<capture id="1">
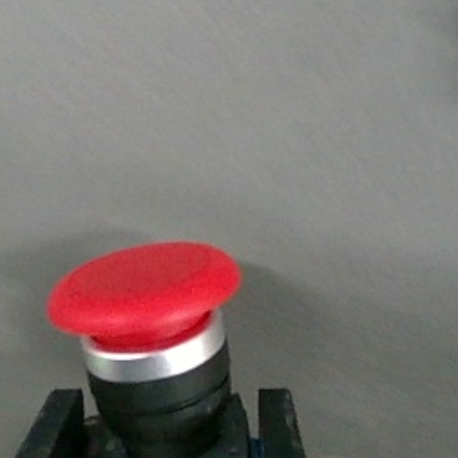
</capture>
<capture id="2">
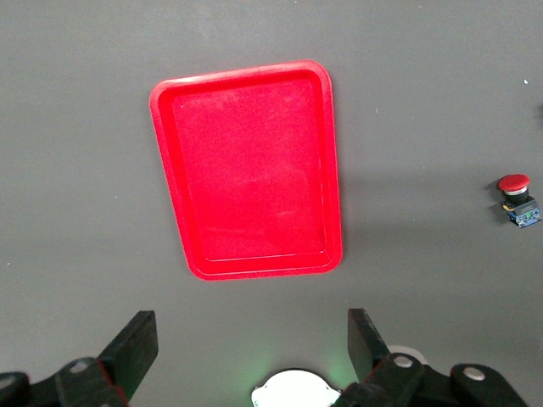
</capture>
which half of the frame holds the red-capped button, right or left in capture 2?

right

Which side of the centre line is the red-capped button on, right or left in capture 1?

left

